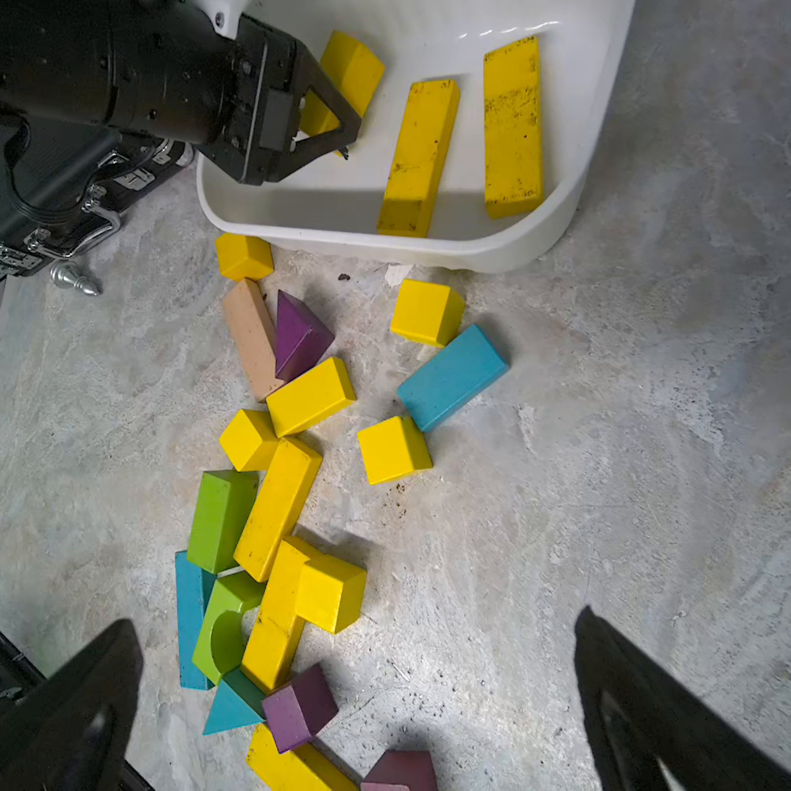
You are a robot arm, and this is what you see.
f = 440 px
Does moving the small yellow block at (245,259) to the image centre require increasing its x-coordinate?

Yes.

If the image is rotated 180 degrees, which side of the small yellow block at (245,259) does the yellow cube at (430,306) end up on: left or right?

Left.

